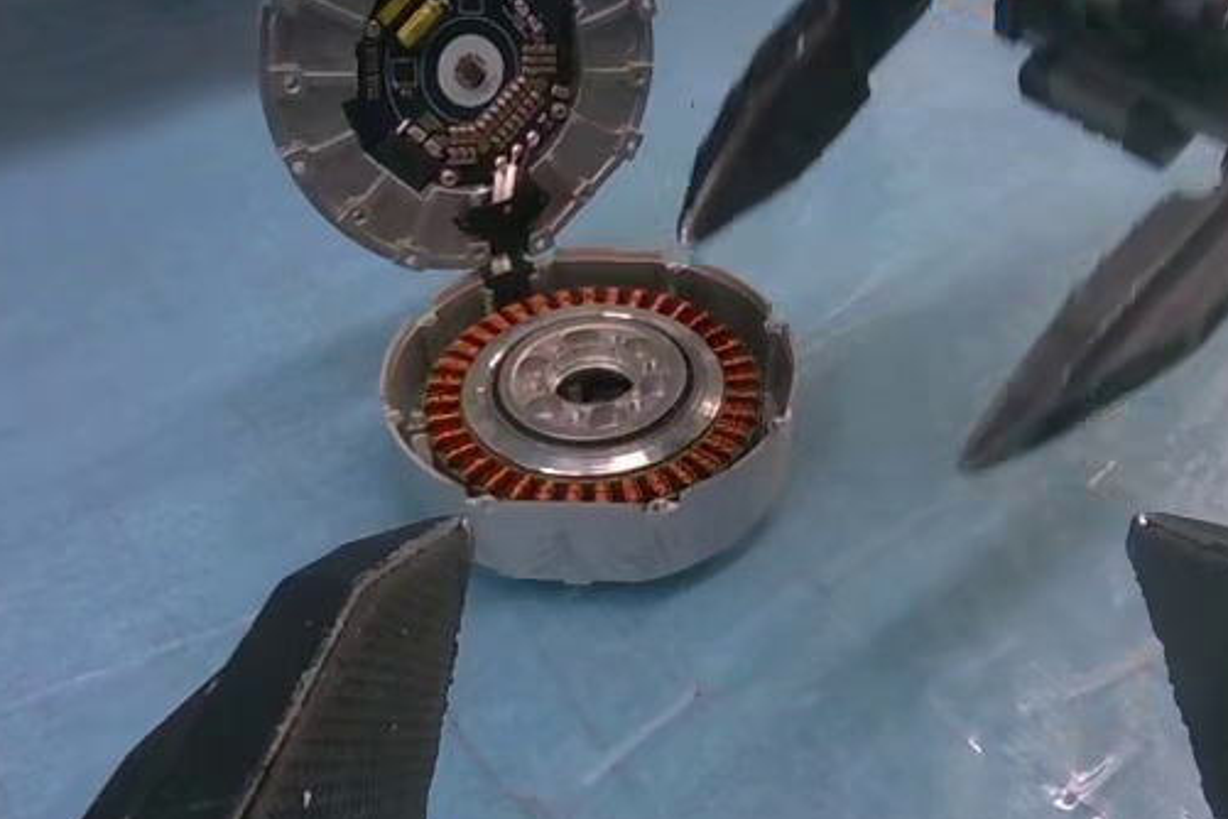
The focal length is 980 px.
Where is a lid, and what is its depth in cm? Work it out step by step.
Position in the image: (457, 18)
Endpoints: (263, 71), (650, 71)
Size in the image = 650 − 263 = 387 px
Real size ≈ 8.7 cm
Distance = focal length × real size ÷ size in the image = 980 × 8.7 ÷ 387 = 22.0 cm
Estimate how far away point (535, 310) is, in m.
0.240
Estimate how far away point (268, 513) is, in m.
0.225
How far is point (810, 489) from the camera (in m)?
0.231
